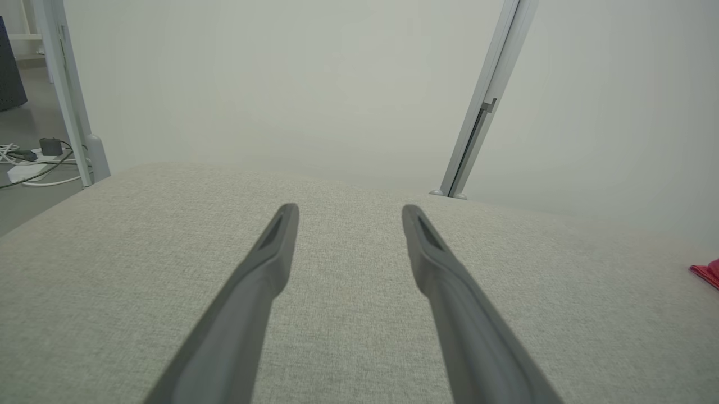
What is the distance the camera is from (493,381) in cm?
5.0

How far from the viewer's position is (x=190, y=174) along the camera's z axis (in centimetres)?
40.0

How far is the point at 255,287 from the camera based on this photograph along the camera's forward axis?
7.2 cm

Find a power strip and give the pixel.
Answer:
(33, 162)

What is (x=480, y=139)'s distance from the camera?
0.697 metres

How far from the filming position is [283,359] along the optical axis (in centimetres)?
18.4

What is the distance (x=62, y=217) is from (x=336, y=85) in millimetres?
539

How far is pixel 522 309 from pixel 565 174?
65.2cm

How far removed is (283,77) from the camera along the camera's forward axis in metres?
0.648

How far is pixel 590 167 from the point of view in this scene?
28.22 inches

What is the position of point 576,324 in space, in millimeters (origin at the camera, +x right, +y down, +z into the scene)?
(201, 121, 243)

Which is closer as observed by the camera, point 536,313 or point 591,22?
point 536,313

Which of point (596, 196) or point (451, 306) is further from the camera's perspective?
point (596, 196)

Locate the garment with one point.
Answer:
[709, 273]

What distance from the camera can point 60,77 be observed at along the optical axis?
2.198ft

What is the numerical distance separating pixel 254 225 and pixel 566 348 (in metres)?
0.314

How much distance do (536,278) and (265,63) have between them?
2.179ft

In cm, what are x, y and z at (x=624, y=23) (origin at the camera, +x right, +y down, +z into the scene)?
(57.7, -36.8, 55.5)

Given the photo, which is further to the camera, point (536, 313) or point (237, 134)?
point (237, 134)
